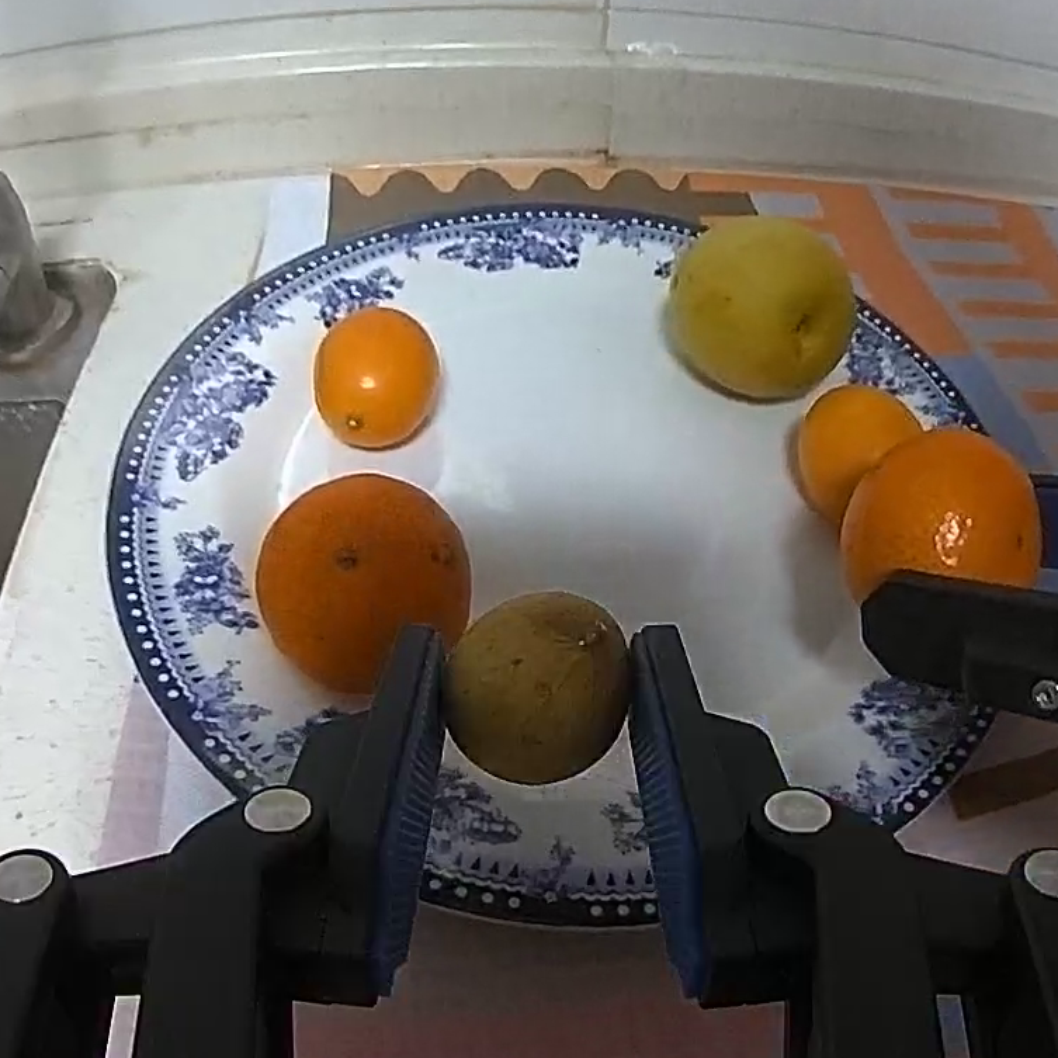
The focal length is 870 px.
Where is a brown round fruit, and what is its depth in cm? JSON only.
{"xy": [541, 670], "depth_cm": 10.5}
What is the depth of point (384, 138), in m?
0.324
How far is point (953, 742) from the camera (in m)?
0.148
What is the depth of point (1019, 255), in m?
0.314
